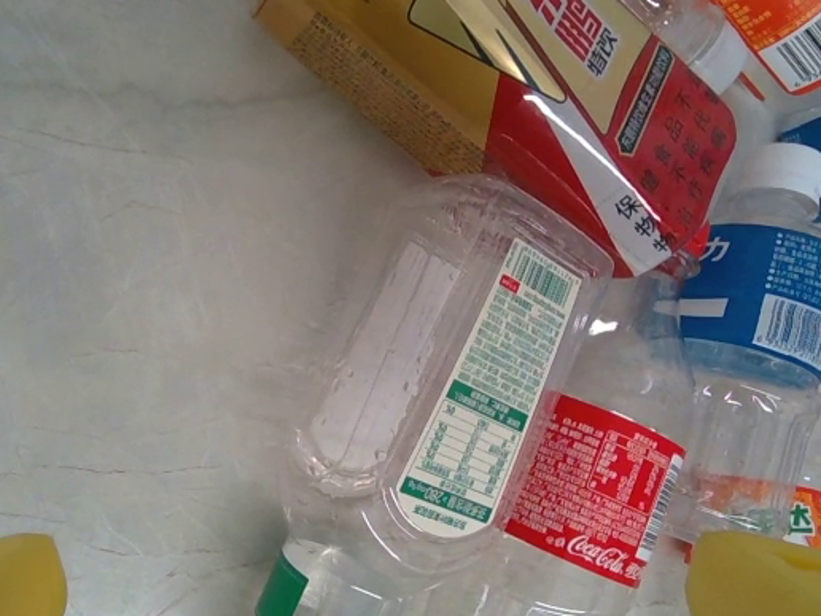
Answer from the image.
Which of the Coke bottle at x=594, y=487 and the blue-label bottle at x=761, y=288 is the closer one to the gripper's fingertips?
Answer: The Coke bottle.
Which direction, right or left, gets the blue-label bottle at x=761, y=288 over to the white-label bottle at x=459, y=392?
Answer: Left.
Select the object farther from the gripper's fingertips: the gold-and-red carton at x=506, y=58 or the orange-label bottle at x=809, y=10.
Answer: The orange-label bottle.
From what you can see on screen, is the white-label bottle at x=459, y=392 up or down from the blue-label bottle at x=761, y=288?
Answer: Down.
